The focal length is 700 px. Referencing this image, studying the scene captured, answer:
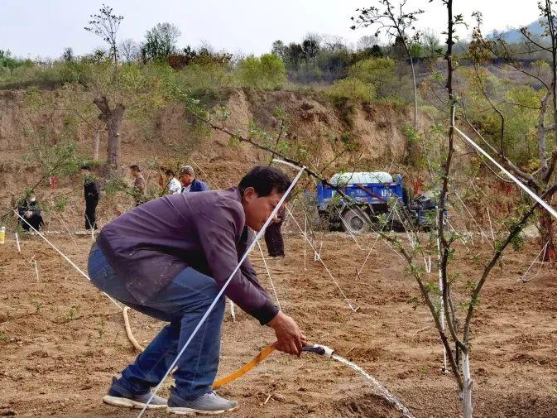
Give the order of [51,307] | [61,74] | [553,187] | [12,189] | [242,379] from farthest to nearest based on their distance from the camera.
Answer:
1. [61,74]
2. [12,189]
3. [51,307]
4. [242,379]
5. [553,187]

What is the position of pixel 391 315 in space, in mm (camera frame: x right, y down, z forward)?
(1080, 1024, 6591)

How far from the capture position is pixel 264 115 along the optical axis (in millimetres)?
24896

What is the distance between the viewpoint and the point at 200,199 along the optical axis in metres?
3.35

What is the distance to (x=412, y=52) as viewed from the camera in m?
3.69

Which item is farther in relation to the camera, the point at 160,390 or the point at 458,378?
the point at 160,390

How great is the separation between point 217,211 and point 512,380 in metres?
2.13

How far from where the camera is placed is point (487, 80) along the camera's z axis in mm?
12573

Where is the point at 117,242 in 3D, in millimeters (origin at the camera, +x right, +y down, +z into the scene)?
(-748, 156, 3330)

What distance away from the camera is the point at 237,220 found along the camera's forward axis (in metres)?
3.34

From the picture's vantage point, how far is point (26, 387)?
435 cm

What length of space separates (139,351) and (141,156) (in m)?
18.9

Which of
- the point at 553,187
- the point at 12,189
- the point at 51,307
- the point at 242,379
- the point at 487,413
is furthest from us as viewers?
the point at 12,189

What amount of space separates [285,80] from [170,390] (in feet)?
82.9

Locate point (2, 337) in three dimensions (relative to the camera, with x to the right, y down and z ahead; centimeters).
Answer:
(-218, 102, 569)

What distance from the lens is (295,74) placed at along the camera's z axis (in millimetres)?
36472

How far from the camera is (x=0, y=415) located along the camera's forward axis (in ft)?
12.5

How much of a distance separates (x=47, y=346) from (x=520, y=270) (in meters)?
6.18

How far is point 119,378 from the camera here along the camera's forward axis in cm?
378

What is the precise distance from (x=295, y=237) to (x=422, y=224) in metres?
11.2

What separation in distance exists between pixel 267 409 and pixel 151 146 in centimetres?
2104

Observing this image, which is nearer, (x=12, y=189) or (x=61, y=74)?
(x=12, y=189)

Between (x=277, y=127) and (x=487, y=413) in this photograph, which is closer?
(x=487, y=413)
